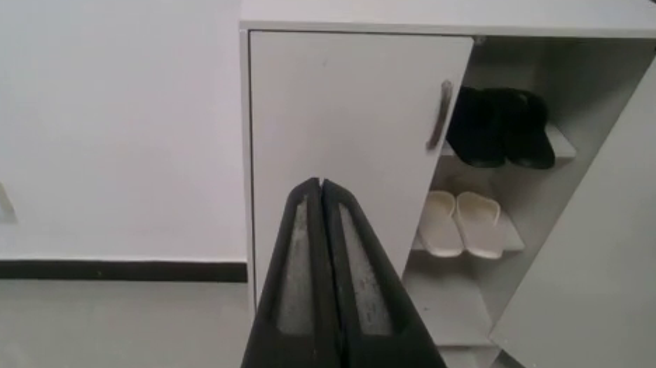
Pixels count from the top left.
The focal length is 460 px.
Depth-wise, how much farther is pixel 46,80 than pixel 402,6, in m?
0.241
Depth-wise, how much farther is pixel 429,217 than pixel 367,13, in m?
0.344
what depth is pixel 229,140 at
(in m)
0.848
how far is pixel 210,108 from pixel 429,217 in real life
(in m)
0.425
Could you work out the distance between pixel 46,80 and pixel 402,6, in m?
0.596
